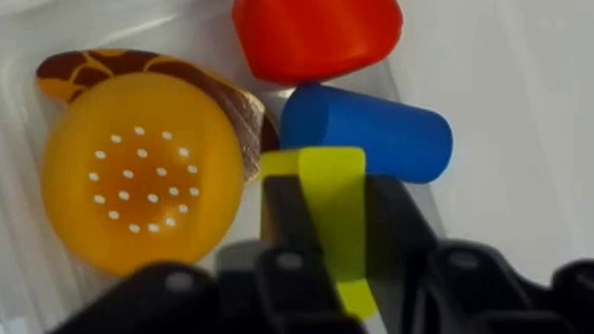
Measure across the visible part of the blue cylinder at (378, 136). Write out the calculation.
Actual size ≈ 6.7 cm
Endpoints: (283, 112), (451, 155)
Apparent size = √((451 − 283)² + (155 − 112)²) = 173 px
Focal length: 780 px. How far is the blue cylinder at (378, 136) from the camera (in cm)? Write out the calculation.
Depth = focal length × actual size / apparent size = 780 × 6.7 / 173 = 30.2 cm
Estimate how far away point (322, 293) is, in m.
0.119
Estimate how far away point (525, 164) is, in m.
0.317
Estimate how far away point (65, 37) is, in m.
0.288
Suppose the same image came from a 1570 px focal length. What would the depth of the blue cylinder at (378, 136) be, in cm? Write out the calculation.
Depth = focal length × actual size / apparent size = 1570 × 6.7 / 173 = 60.8 cm
